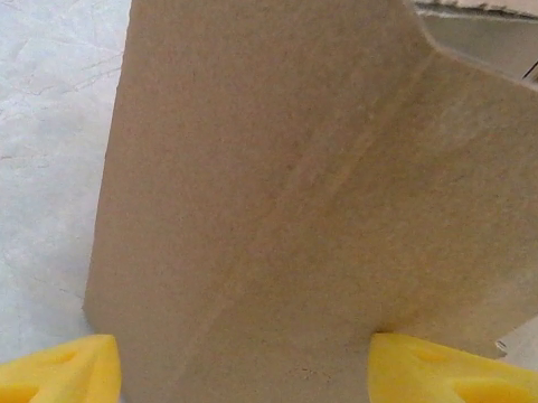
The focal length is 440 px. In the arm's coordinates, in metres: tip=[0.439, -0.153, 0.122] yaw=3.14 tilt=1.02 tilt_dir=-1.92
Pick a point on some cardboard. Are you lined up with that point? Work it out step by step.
Cardboard: pixel (327, 179)
Going straight down, the gripper lands at: (199, 367)
Offset right in the picture ≈ -0.010 m, ignoring height (the point only appears right of the landing spot because of the viewpoint)
Offset up in the picture ≈ 0.019 m
Picture right, in the arm's axes = (cos(yaw), sin(yaw)) = (cos(3.14), sin(3.14)) = (-1.000, 0.002)
Picture up, in the arm's axes = (-sin(yaw), cos(yaw)) = (-0.002, -1.000)
Move = offset right * picture right + offset up * picture up = -0.010 * (-1.000, 0.002) + 0.019 * (-0.002, -1.000) = (0.010, -0.019) m
Target = tip + move = (0.439, -0.153) + (0.010, -0.019) = (0.449, -0.172) m
Distance to move = sqrt(0.010^2 + (-0.019)^2) = 0.021 m
Lined up (within 0.02 m)? 0.021 >= 0.02, so no
